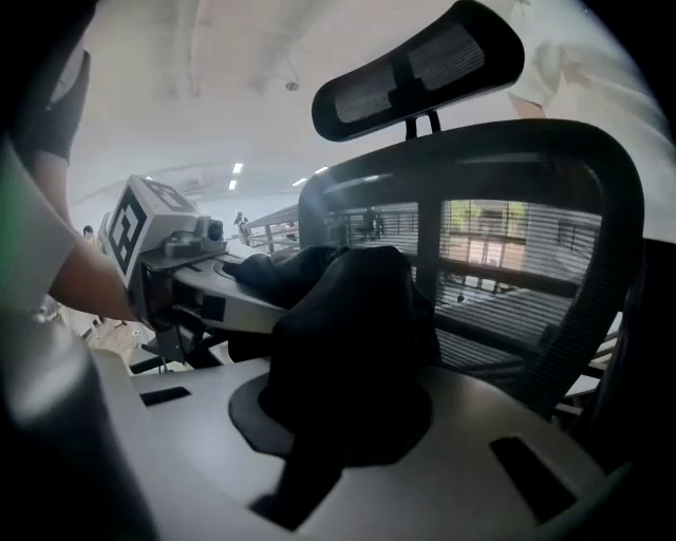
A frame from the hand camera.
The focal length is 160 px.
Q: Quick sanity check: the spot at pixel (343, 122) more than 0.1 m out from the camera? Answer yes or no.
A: Yes.
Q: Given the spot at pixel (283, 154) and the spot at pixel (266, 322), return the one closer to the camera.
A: The spot at pixel (266, 322).
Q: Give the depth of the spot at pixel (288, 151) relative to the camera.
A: 3.748 m.
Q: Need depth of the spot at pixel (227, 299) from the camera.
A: 0.089 m.
